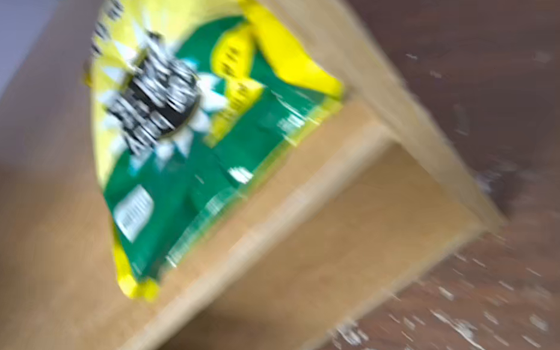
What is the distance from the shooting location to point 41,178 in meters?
0.249

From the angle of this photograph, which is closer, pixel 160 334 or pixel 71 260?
pixel 160 334

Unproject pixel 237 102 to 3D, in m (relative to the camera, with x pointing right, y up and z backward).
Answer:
(-0.013, 0.021, -0.134)

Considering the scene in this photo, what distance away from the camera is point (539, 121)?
257 mm

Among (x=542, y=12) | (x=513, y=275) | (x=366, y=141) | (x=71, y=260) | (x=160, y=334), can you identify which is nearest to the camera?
(x=366, y=141)

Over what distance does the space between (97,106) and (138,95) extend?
0.025 m

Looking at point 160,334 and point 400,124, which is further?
point 160,334

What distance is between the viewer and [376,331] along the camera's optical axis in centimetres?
27.4

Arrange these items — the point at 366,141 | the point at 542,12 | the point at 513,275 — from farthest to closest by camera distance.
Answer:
the point at 542,12 > the point at 513,275 > the point at 366,141

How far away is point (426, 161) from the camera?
0.150 m

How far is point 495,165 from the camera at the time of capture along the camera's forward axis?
26.4 centimetres

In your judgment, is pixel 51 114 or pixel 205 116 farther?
pixel 51 114

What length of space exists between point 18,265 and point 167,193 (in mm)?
158

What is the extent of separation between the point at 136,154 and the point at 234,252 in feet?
0.159

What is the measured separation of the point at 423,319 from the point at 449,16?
0.210m

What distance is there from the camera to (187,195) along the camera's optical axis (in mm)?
137

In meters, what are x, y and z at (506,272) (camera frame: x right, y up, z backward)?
(0.138, -0.056, -0.241)

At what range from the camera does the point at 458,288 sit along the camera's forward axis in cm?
25.2

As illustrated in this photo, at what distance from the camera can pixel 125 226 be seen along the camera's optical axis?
0.468 feet

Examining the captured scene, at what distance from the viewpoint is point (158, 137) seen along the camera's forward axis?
145mm

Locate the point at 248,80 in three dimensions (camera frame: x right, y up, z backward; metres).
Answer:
(-0.010, 0.027, -0.131)

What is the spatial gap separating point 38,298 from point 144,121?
0.131 m

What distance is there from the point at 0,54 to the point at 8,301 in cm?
50.2
